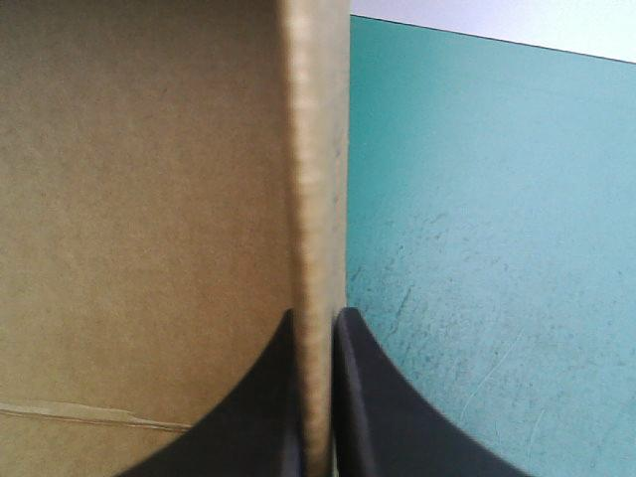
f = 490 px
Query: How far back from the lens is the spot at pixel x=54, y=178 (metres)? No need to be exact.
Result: approximately 0.16 m
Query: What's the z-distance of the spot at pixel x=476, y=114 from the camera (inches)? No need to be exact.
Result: approximately 19 in
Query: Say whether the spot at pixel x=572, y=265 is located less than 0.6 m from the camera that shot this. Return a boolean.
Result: true
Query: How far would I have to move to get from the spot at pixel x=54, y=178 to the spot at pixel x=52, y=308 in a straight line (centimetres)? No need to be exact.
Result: approximately 5 cm
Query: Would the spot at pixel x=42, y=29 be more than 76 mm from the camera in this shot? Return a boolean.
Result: true
